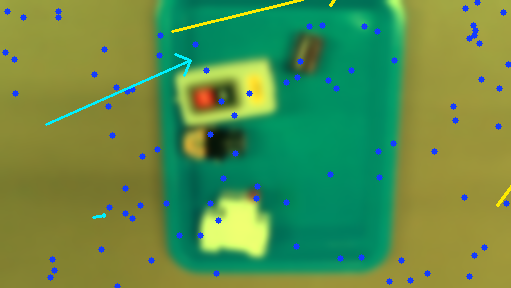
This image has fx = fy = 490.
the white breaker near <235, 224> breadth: 7.9 cm.
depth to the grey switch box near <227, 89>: 49.9 cm.
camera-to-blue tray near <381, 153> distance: 56.3 cm.
